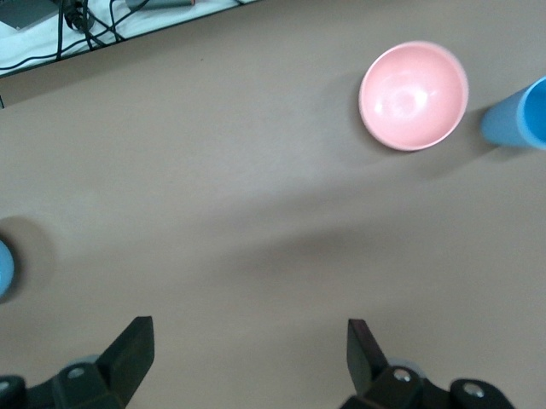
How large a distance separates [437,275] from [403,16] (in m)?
0.384

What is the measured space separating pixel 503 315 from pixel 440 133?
0.991 feet

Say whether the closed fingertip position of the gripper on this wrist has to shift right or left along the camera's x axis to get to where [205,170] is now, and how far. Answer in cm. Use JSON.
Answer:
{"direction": "left", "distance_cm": 9.7}

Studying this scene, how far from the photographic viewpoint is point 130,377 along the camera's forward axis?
0.126m

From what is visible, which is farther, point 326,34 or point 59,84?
point 59,84

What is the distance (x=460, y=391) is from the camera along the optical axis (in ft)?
0.312

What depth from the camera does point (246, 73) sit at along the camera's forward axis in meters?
0.490

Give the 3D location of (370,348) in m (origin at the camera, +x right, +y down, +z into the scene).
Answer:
(0.035, 0.052, 0.121)

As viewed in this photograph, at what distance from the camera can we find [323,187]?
49.9cm

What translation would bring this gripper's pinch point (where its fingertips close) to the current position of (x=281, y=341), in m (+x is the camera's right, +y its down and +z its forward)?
(0.022, 0.158, 0.365)

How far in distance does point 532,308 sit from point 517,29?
0.409 meters

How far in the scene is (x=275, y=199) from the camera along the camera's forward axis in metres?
0.506

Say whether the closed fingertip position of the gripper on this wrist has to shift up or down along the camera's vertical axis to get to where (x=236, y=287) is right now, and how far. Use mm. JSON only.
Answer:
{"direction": "down", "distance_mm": 70}

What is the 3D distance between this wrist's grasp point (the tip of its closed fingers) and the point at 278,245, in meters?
0.350

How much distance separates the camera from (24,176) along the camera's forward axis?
0.529 meters

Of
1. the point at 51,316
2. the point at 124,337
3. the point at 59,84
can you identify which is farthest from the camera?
the point at 51,316

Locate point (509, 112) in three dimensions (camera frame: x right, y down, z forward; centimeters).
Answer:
(28.0, -11.1, 39.0)

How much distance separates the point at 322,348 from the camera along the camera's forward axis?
0.525m

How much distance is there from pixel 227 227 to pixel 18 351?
427 mm

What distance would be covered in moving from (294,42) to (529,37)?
12.89 inches

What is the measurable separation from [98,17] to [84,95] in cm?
11.9

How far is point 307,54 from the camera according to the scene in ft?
1.577

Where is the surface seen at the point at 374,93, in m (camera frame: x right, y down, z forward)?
(0.138, -0.156, 0.454)

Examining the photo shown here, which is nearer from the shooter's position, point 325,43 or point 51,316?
point 325,43

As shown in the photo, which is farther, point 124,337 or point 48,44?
point 48,44

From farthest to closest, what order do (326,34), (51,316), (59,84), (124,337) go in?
1. (51,316)
2. (59,84)
3. (326,34)
4. (124,337)

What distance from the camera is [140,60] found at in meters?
0.498
